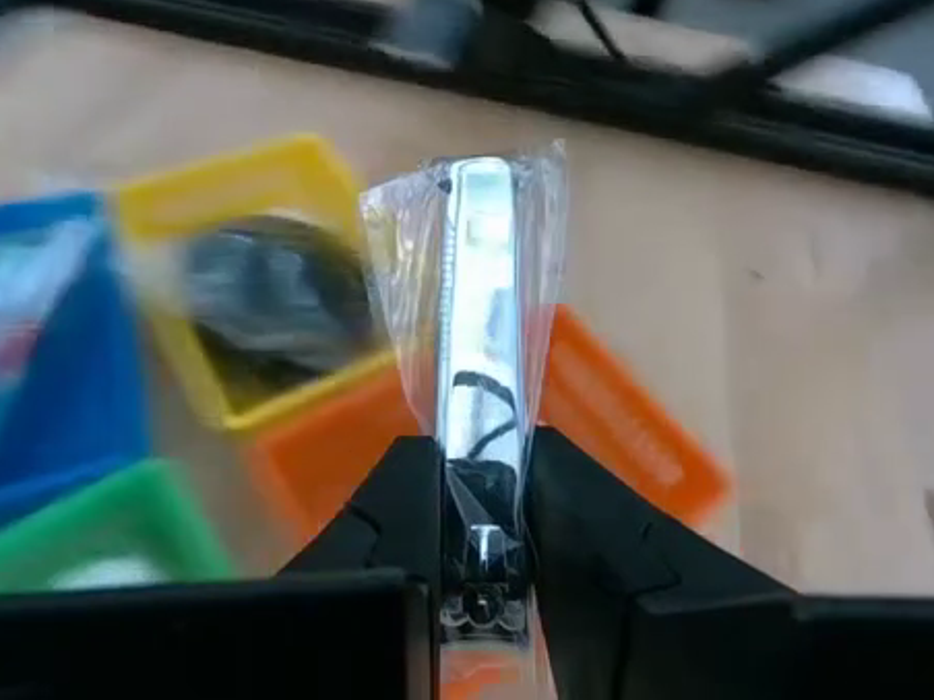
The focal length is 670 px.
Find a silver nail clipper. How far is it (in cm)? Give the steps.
Position in the image: (480, 329)
Edge pixels: (477, 160), (484, 636)
Size in pixels = √((484 - 477)² + (636 - 160)²) = 476 px
True size ≈ 7.2 cm
Depth = focal length · true size / size in pixels = 670 · 7.2 / 476 = 10.1 cm
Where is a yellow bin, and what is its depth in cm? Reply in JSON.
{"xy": [286, 180], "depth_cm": 37.0}
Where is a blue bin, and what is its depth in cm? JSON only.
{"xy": [71, 438], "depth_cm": 29.5}
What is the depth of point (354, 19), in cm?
53.9
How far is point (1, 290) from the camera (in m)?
0.293
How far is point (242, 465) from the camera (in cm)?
30.2
